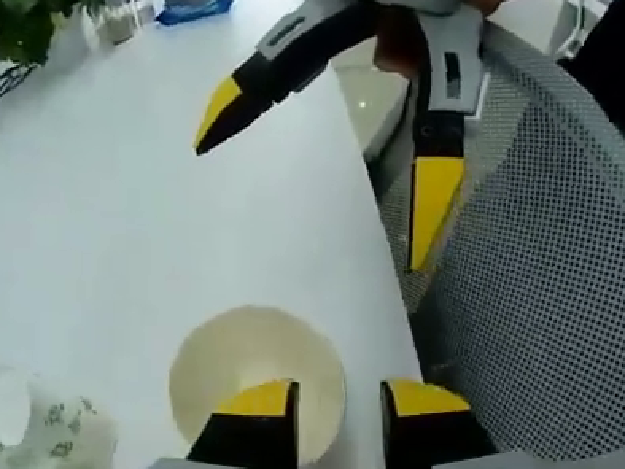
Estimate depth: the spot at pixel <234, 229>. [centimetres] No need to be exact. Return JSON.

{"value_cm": 29}

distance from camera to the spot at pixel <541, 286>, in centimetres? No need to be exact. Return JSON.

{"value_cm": 20}

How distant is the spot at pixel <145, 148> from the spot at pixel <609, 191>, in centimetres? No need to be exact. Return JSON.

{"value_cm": 44}

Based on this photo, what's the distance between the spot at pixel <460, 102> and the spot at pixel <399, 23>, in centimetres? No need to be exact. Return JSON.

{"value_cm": 9}

